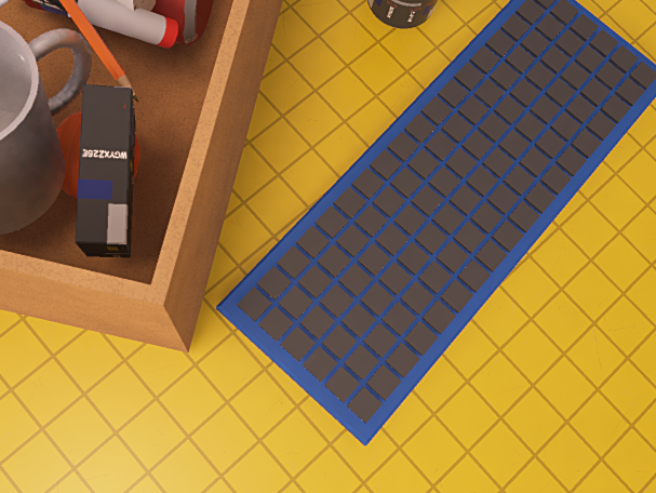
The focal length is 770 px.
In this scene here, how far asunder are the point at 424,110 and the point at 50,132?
258mm

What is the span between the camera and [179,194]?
350 millimetres

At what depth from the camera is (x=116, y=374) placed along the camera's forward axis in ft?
1.611

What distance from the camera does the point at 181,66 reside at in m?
0.547

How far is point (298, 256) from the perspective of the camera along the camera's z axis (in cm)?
50.6

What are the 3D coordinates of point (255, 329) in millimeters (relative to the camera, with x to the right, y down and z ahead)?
(-47, 53, 494)

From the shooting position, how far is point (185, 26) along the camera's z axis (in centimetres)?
50.0

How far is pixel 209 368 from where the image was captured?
0.498 metres

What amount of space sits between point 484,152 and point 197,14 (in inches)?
8.62

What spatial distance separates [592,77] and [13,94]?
402 mm

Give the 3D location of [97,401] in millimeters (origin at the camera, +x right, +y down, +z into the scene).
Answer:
(-145, 98, 486)

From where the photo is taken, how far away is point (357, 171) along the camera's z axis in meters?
0.529

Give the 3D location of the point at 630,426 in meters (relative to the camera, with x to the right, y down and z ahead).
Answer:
(0.203, 0.120, 0.519)

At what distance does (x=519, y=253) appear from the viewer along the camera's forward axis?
0.527 metres

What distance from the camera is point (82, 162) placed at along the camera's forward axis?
0.390m
